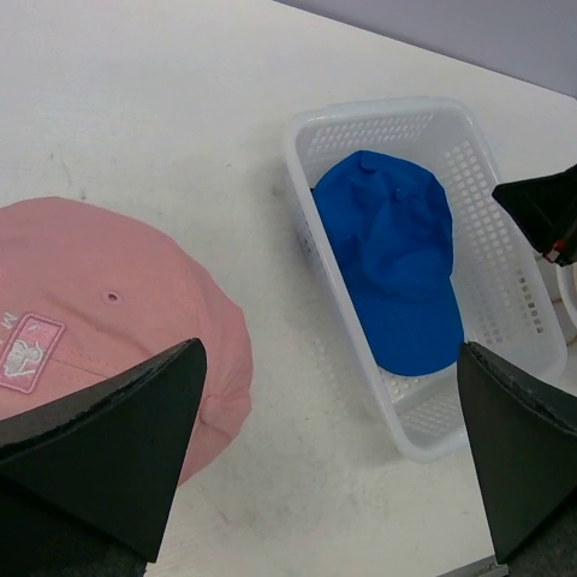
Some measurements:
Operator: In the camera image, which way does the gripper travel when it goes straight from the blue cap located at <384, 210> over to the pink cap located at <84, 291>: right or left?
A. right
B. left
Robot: B
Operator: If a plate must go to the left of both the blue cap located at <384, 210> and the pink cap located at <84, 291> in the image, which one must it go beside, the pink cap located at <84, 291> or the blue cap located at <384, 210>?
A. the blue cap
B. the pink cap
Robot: B
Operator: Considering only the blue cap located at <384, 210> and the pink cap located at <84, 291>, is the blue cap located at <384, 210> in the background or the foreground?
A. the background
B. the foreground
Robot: A
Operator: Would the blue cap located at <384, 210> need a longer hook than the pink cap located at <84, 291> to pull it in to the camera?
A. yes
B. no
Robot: A
